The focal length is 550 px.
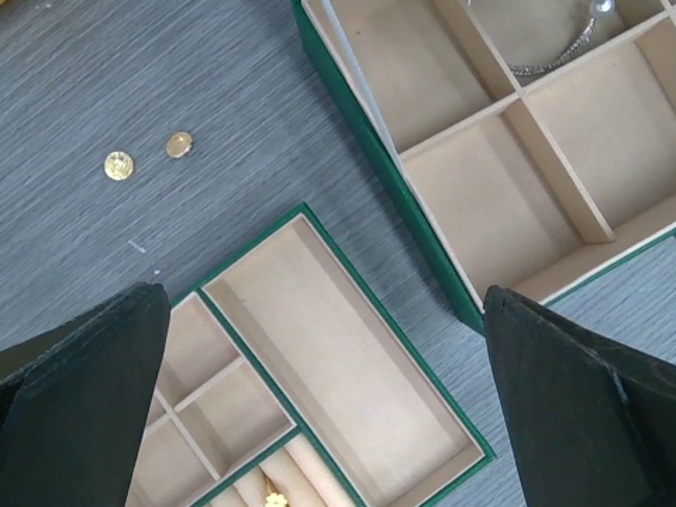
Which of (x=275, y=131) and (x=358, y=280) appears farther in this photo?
(x=275, y=131)

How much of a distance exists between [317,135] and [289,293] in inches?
3.34

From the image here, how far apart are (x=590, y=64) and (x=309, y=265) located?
0.592ft

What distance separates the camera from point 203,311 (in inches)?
11.29

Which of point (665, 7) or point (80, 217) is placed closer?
point (665, 7)

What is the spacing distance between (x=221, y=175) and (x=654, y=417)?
9.96 inches

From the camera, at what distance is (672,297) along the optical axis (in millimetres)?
286

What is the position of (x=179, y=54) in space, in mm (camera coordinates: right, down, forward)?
(-87, -109, 296)

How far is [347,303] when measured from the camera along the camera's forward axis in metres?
0.288

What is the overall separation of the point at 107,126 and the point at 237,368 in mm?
148

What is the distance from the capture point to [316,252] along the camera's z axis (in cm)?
28.9

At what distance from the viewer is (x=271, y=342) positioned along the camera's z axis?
0.290m

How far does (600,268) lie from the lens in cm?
23.1

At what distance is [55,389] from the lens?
3.57 inches

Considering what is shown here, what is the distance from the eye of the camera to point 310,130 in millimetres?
293

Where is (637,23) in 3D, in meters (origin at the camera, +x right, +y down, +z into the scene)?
(0.153, -0.118, 0.276)

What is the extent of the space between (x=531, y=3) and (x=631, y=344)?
18.5 cm

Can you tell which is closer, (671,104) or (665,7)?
(665,7)

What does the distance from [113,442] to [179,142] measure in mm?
204

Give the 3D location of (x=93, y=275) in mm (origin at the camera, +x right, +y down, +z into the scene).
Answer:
(-132, 12, 298)

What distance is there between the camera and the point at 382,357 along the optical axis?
28.7 centimetres
